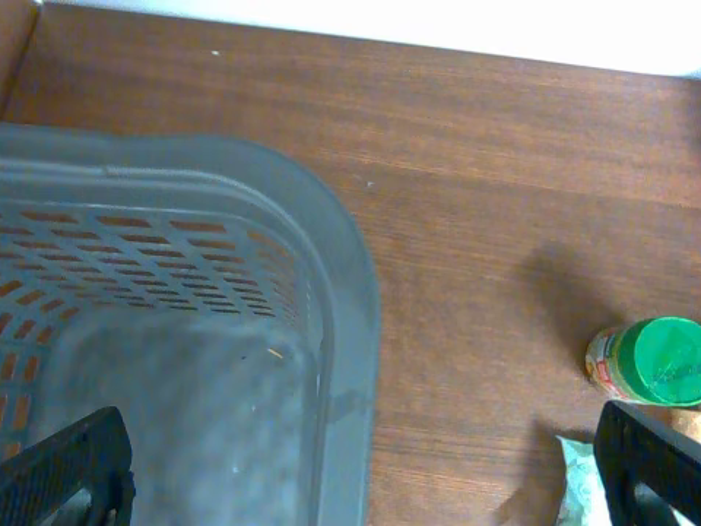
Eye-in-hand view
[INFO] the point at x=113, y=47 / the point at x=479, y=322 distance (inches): 19.3
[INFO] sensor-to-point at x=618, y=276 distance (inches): 17.7
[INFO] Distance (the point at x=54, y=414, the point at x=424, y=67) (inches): 19.0
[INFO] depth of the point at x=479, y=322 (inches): 17.4
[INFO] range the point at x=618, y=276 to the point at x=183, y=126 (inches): 18.3
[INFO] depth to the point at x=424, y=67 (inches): 20.1
